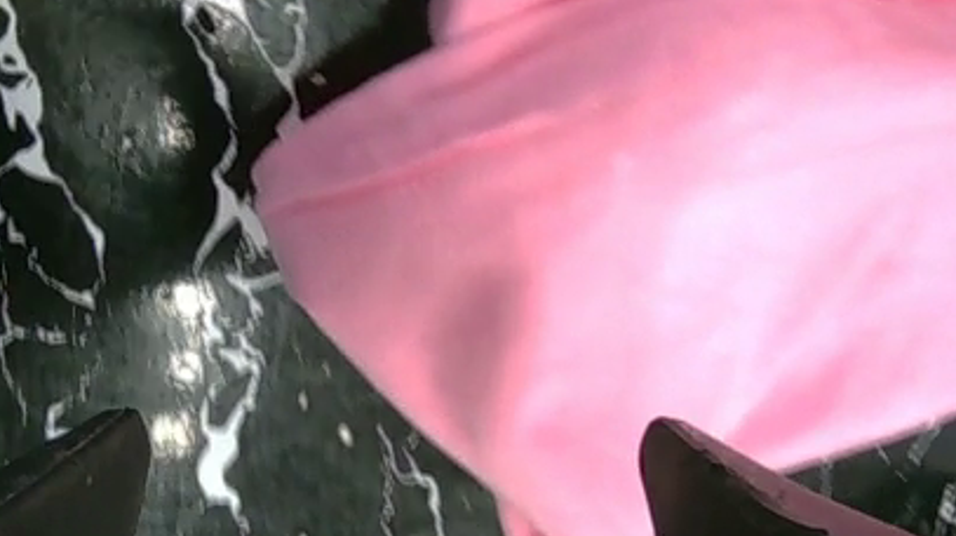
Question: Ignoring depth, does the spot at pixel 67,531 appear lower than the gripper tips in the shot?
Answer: yes

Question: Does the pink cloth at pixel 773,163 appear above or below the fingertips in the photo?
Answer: above

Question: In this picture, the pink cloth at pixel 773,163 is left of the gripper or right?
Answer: right

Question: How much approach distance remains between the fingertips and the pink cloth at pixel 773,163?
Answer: 7.2 centimeters

